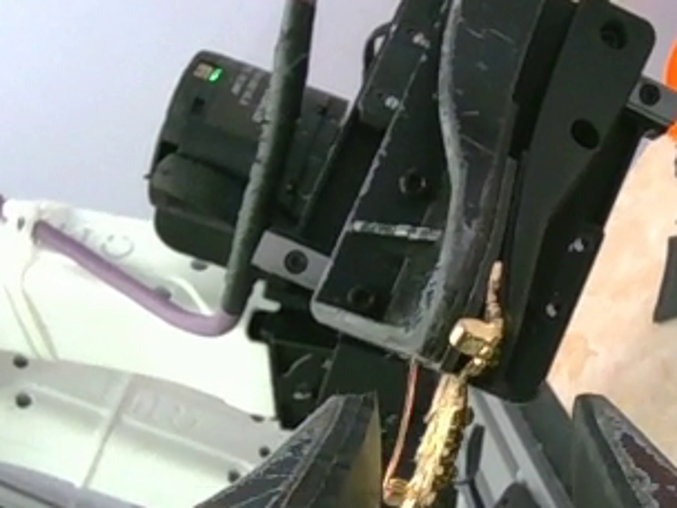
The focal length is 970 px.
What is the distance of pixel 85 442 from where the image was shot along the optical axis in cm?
46.8

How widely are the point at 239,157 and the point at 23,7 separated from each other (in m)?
0.49

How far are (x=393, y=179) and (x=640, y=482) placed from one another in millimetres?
142

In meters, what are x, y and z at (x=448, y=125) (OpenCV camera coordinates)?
(0.024, -0.027, 0.201)

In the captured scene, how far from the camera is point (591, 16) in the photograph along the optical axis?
0.755 ft

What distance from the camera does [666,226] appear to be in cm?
62.4

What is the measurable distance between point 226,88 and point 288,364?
0.350ft

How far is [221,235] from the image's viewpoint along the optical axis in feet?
1.09

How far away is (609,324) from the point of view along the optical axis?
630 mm

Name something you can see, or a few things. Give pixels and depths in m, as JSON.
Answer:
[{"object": "brooch", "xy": [442, 417], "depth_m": 0.157}]

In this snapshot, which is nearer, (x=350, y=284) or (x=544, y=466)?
(x=350, y=284)

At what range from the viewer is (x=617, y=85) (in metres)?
0.22

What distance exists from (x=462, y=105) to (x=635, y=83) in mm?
50

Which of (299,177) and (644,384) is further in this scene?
(644,384)

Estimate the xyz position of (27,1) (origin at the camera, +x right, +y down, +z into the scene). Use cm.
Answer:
(-21.7, -18.0, 73.4)

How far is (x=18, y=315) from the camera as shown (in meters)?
0.40

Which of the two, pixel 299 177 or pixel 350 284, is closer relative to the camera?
pixel 350 284

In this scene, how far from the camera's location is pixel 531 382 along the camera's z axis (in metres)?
0.23
